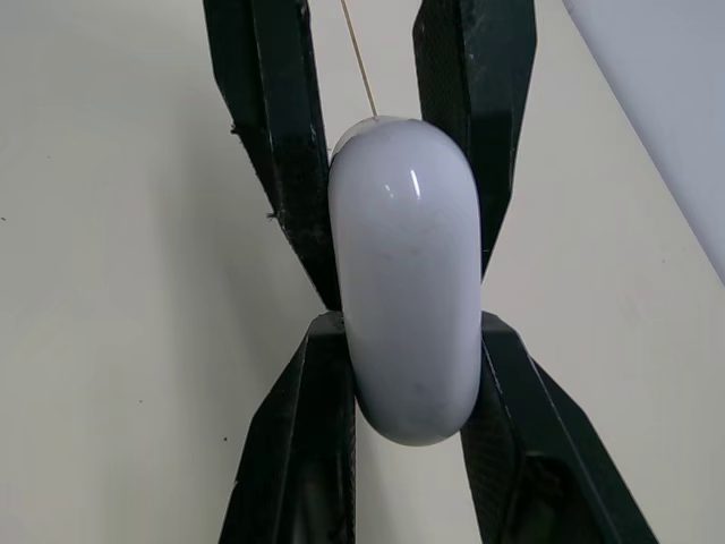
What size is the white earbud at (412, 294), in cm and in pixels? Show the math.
Actual size ≈ 4.9 cm
Edge pixels: (395, 119), (428, 444)
Size in pixels = √((428 - 395)² + (444 - 119)²) = 327 px
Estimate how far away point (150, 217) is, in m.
0.18
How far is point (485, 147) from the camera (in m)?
0.07
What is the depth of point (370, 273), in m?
0.06
